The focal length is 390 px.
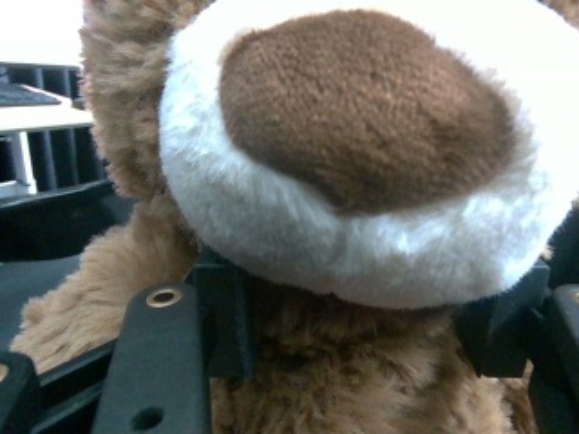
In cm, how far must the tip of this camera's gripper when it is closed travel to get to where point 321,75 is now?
6.5

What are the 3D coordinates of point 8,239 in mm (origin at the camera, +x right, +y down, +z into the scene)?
(-466, 38, 684)

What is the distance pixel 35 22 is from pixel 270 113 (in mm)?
1811

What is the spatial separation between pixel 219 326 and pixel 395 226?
42 mm

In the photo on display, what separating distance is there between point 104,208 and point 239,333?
2.548 ft

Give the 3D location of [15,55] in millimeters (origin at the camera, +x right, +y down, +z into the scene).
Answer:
(-978, -581, 1473)

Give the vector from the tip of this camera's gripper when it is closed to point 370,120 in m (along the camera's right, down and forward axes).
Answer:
(-0.006, -0.021, -0.059)

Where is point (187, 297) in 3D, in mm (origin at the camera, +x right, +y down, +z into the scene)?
(-19, 15, 74)

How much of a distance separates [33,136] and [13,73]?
0.926 feet

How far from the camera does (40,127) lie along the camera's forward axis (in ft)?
4.070

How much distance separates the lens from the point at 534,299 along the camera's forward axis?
73 millimetres

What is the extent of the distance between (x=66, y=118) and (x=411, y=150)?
151.8cm

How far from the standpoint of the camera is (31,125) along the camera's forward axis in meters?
1.229

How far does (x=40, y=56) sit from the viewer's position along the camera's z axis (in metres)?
1.530

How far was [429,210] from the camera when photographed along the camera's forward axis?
57mm

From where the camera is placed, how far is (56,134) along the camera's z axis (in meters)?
1.815

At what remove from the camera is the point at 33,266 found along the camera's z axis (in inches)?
41.31

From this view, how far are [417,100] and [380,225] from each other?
19mm

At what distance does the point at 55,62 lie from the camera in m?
1.580

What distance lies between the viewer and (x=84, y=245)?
0.800m
